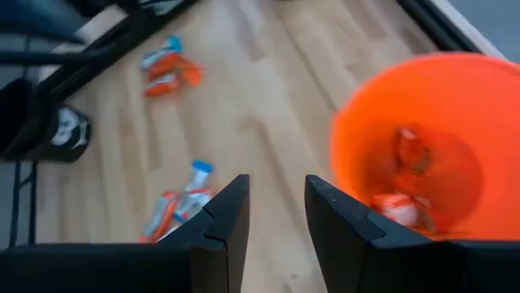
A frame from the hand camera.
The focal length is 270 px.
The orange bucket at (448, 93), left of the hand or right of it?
That's right.
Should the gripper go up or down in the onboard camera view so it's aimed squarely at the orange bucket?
Nudge it up.
